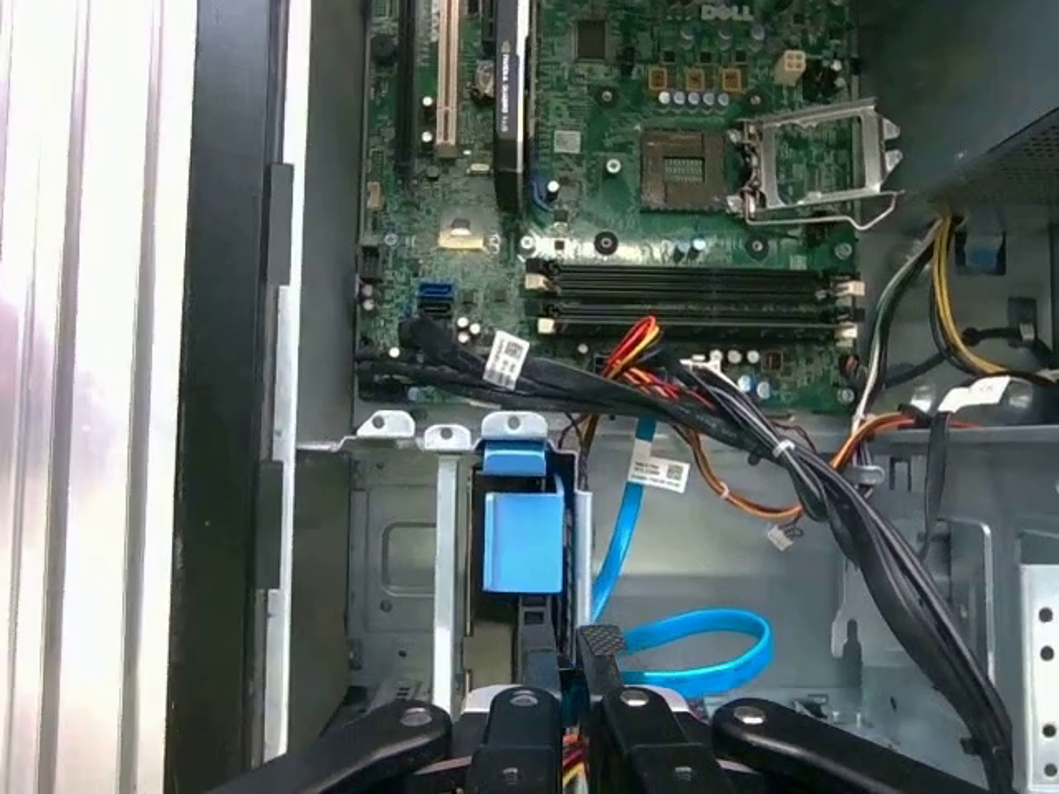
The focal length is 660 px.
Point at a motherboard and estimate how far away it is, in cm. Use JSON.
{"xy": [568, 149], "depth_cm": 32.9}
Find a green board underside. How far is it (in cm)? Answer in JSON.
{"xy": [670, 37], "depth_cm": 33.4}
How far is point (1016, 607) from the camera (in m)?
0.176
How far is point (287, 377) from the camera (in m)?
0.168
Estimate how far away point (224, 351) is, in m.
0.161
